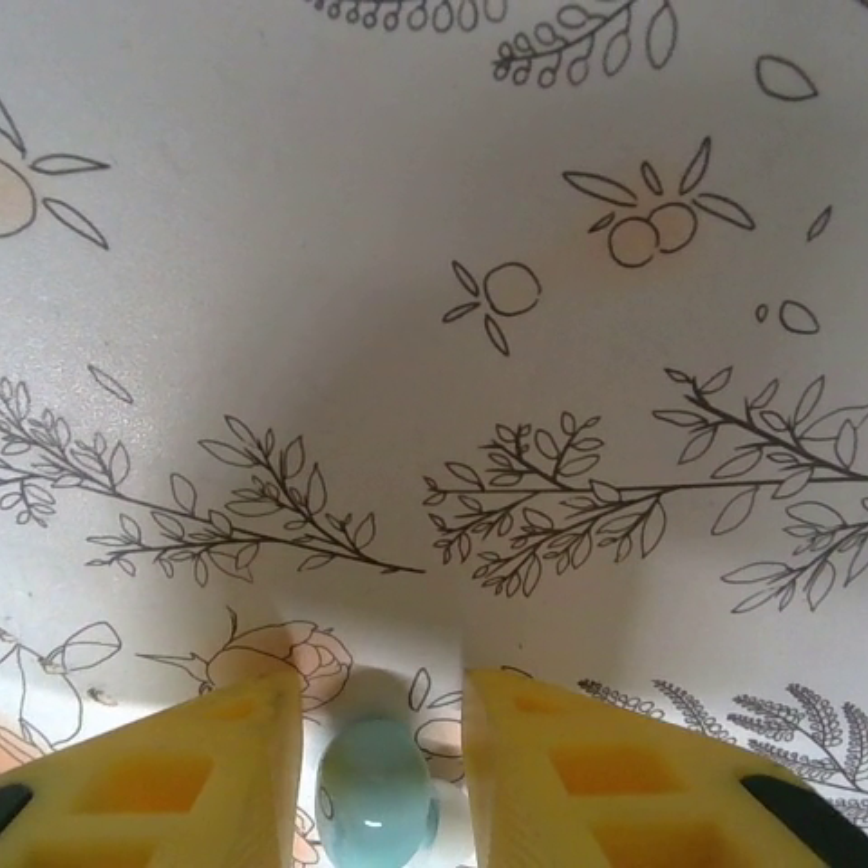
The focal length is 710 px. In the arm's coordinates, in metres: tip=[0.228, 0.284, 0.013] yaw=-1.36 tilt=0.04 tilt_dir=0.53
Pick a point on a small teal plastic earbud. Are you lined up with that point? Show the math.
Small teal plastic earbud: pixel (378, 796)
Where the gripper would land: (383, 688)
Gap right in the picture ≈ -0.001 m
Gap up in the picture ≈ -0.010 m
Picture right, in the arm's axes = (cos(yaw), sin(yaw)) = (cos(-1.36), sin(-1.36)) = (0.209, -0.978)
Picture up, in the arm's axes = (-sin(yaw), cos(yaw)) = (0.978, 0.209)
Move = gap right × picture right + gap up × picture up = -0.001 × (0.209, -0.978) + (-0.010) × (0.978, 0.209) = (-0.010, -0.001) m
Target = tip + move = (0.228, 0.284) + (-0.010, -0.001) = (0.218, 0.283) m
Length of the move = √((-0.010)² + (-0.001)²) = 0.010 m
Lined up (within 0.02 m)? 0.010 < 0.02, so yes
